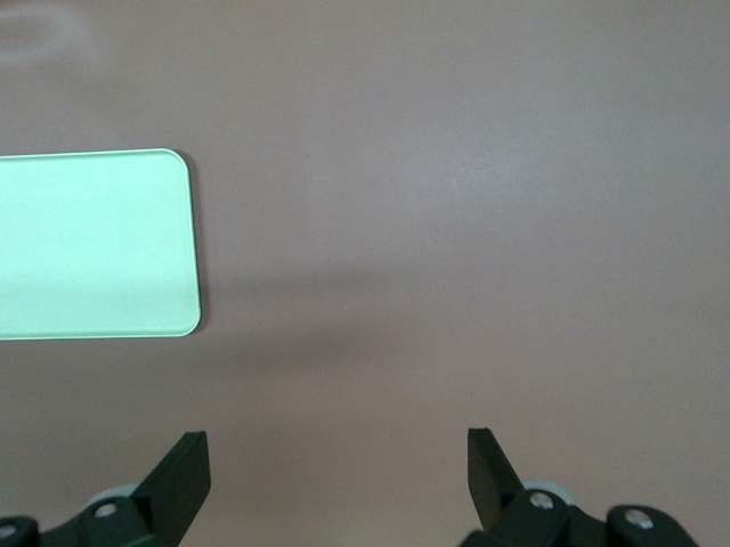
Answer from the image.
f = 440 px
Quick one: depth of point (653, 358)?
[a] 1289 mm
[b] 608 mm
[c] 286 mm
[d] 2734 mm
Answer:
[b]
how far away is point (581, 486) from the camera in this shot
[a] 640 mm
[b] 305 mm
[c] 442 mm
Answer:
[a]
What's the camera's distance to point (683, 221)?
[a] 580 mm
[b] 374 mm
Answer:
[a]
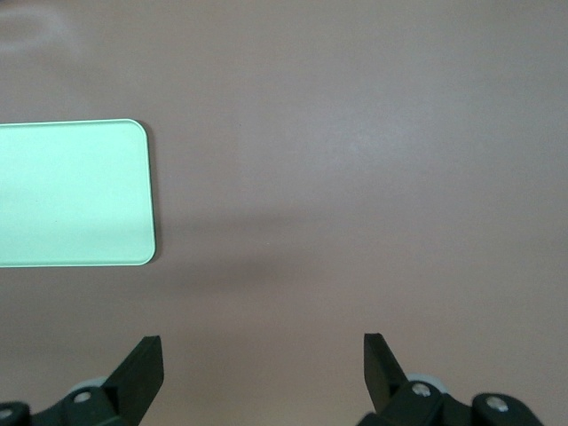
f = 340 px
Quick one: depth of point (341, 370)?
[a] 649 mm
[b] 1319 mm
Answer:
[a]
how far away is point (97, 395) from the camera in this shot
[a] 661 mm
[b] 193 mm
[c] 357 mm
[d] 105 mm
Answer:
[d]
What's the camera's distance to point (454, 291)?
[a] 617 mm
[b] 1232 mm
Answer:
[a]
